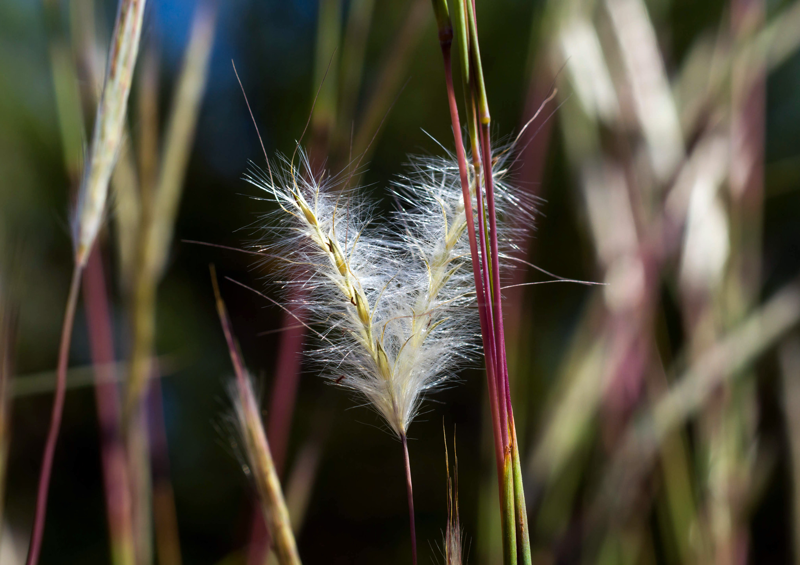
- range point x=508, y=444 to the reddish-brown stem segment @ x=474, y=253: 0.9in
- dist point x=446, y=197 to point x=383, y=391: 1.2in
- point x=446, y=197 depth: 3.8in
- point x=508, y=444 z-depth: 2.8in
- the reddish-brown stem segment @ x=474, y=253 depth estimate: 2.7in
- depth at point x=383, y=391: 3.4in
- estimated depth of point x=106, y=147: 3.5in
